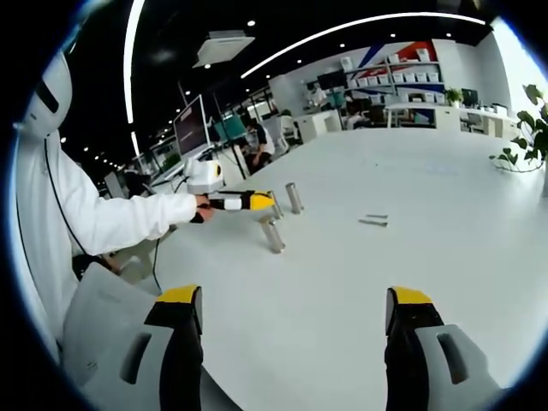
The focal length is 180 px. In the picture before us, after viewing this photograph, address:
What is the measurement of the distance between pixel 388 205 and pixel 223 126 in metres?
1.85

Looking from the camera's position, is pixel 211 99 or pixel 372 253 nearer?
pixel 372 253

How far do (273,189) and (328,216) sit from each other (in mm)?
237

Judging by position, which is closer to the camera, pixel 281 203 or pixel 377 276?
pixel 377 276

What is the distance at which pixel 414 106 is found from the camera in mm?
1983

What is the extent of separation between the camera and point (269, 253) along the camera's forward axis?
11.88 inches

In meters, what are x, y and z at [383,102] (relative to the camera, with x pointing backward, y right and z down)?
(-3.767, 2.631, -2.888)

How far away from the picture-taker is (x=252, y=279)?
0.26 m

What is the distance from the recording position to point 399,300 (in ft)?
0.26

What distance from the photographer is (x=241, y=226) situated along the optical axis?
0.41 m

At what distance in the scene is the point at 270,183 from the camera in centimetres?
58.6

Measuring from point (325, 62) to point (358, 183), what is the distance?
18.481ft

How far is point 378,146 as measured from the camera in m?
0.60

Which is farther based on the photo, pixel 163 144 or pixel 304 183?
pixel 163 144

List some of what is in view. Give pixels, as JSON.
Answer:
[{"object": "white sleeve", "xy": [112, 218]}]

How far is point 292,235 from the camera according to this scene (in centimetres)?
32.4

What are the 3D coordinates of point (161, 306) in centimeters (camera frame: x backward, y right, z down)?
(-7.2, -6.8, 5.3)

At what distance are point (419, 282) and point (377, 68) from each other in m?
5.51
